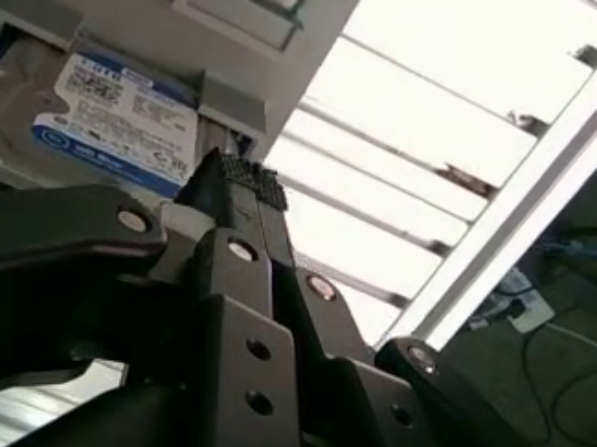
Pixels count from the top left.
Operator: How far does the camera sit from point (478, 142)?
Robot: Roughly 38.4cm.
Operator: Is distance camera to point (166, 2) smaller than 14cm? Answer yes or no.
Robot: No.
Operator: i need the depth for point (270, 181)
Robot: Roughly 16.7cm.
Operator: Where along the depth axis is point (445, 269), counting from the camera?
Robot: Roughly 42.3cm from the viewpoint.
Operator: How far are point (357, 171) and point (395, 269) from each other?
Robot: 6.7cm
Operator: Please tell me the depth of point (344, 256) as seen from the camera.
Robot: It's roughly 41.4cm from the lens.
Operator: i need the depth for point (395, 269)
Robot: Depth: 42.1cm.
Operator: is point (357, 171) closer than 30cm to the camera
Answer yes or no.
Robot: No.
